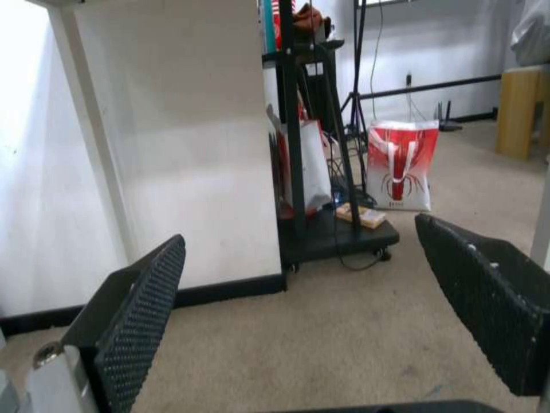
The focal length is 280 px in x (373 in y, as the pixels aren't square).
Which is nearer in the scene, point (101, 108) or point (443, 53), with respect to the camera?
point (101, 108)

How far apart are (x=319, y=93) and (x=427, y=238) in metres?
2.695

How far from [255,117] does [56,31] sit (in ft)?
1.555

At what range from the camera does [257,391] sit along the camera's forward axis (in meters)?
0.627

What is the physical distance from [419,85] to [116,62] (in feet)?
9.622

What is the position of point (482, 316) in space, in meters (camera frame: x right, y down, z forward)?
(0.059, 0.022, 0.081)

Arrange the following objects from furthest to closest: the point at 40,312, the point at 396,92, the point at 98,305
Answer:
the point at 396,92, the point at 40,312, the point at 98,305

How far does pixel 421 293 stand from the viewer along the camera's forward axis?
32.88 inches

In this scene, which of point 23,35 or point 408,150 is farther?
point 408,150

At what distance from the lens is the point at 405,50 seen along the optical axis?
2767 mm

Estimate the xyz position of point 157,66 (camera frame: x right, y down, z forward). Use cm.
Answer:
(-31.9, -29.0, 72.6)

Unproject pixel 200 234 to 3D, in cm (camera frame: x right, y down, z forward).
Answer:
(-23.9, 5.1, 85.7)

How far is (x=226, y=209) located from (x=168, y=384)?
1.239 ft

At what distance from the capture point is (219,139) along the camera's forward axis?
78.7cm

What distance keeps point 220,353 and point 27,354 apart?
23.80 inches

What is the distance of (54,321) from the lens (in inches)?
35.40

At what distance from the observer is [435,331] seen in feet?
2.331

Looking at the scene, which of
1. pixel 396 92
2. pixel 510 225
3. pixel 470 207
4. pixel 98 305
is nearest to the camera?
pixel 98 305

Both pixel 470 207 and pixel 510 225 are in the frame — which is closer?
pixel 510 225

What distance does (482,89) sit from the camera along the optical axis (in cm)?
290.5

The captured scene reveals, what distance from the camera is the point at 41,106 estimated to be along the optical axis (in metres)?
0.733

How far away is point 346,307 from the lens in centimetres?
82.1

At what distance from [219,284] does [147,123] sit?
422mm
